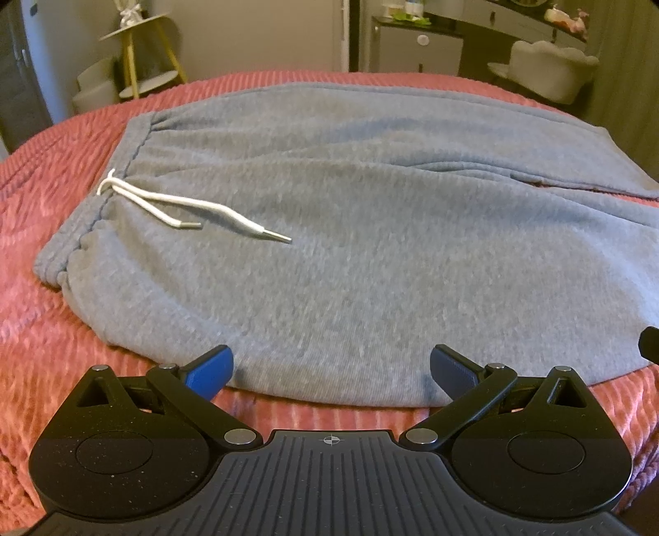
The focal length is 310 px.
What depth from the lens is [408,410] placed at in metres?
0.151

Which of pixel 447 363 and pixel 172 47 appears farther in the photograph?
pixel 172 47

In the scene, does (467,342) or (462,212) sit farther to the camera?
(462,212)

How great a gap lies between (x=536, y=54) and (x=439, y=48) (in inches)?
18.09

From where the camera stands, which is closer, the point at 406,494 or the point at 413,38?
the point at 406,494

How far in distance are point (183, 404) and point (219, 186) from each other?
0.205m

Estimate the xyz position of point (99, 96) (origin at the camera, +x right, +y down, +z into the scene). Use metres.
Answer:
(-1.466, -1.118, 1.288)

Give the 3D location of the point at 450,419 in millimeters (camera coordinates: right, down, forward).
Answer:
(30, 36, 67)

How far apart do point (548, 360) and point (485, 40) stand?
1563 mm

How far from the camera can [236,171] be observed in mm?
244

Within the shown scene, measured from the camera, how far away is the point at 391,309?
17.5 centimetres

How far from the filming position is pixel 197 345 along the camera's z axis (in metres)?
0.162

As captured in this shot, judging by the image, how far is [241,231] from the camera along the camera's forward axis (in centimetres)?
21.6

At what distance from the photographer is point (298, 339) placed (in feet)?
0.561

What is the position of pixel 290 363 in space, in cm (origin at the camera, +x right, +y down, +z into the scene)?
(-2.2, 4.9, 16.2)

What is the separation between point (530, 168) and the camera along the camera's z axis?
10.68 inches

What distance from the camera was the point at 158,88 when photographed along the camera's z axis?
4.668 feet

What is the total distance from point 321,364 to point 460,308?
0.088 m

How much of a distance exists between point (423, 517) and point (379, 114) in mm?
360

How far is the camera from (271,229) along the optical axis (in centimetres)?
21.8

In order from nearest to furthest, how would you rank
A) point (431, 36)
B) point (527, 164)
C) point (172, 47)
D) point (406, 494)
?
point (406, 494), point (527, 164), point (431, 36), point (172, 47)

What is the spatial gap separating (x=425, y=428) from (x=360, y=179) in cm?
19.3

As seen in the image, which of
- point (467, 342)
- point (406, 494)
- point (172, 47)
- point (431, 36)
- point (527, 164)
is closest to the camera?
point (406, 494)
